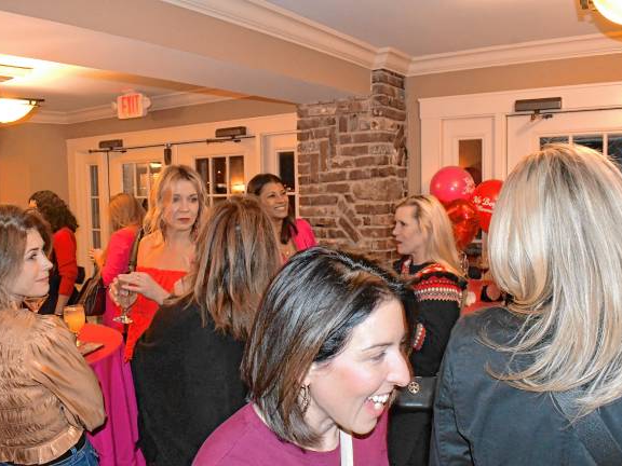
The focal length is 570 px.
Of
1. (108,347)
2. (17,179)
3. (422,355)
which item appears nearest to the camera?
(422,355)

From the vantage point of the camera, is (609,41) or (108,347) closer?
(108,347)

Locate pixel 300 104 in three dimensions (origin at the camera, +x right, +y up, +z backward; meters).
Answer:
(-0.08, 1.04, -4.63)

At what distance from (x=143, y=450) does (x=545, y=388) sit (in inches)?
46.7

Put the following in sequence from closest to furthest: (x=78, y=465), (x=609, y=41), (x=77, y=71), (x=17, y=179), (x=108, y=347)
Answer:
(x=78, y=465), (x=108, y=347), (x=609, y=41), (x=77, y=71), (x=17, y=179)

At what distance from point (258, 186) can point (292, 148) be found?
5.94 ft

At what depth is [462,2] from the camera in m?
3.18

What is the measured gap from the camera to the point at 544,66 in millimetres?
4094

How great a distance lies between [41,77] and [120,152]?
1733mm

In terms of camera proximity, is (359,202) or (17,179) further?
(17,179)

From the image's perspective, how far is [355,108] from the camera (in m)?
4.34

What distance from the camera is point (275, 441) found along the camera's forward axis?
3.01ft

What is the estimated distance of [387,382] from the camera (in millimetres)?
910

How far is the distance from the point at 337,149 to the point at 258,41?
1.30 m

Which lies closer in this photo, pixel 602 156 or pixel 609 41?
pixel 602 156

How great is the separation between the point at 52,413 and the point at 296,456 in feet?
3.36

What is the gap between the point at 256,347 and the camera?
3.12 ft

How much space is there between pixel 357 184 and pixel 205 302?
2.96 metres

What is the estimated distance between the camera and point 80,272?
5.34 metres

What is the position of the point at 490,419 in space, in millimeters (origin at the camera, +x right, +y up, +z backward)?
(343, -355, -1099)

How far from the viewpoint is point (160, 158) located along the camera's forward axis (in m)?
6.10

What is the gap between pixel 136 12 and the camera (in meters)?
2.65

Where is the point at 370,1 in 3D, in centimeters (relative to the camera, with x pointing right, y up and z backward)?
(33, 127, -315)
